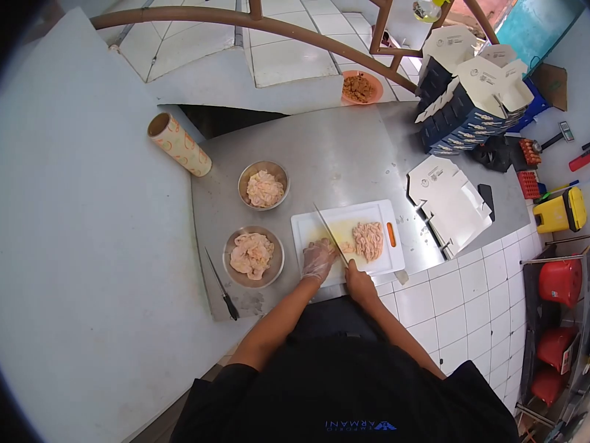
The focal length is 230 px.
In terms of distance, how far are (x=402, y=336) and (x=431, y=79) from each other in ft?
2.832

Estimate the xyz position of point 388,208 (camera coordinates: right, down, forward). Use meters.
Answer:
(0.321, -0.045, 0.734)

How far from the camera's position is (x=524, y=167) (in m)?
1.418

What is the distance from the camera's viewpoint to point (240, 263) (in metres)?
0.701

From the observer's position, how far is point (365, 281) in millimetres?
612

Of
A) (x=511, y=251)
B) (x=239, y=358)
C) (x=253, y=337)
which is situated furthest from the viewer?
(x=511, y=251)

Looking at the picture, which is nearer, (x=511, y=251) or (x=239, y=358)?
(x=239, y=358)

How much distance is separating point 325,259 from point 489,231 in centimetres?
70.9

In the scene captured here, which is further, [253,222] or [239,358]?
[253,222]

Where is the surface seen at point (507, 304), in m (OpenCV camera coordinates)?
(1.943, 0.771, 1.272)

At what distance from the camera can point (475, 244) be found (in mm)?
684

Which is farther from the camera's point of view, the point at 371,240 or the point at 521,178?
the point at 521,178

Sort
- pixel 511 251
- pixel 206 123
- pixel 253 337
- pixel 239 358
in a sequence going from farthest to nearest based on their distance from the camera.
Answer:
1. pixel 511 251
2. pixel 206 123
3. pixel 253 337
4. pixel 239 358

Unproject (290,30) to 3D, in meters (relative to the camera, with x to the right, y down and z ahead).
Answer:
(-0.031, -0.560, 0.486)

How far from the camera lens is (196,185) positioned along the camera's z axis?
32.67 inches

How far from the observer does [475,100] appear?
51.3 cm

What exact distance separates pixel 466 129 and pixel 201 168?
961mm

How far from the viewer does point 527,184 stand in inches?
54.56

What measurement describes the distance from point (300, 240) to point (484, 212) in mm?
743

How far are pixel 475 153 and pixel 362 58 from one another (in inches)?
24.85

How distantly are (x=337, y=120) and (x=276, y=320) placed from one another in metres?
0.779

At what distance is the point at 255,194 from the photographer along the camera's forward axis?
0.743 metres

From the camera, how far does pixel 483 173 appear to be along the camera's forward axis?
745 mm
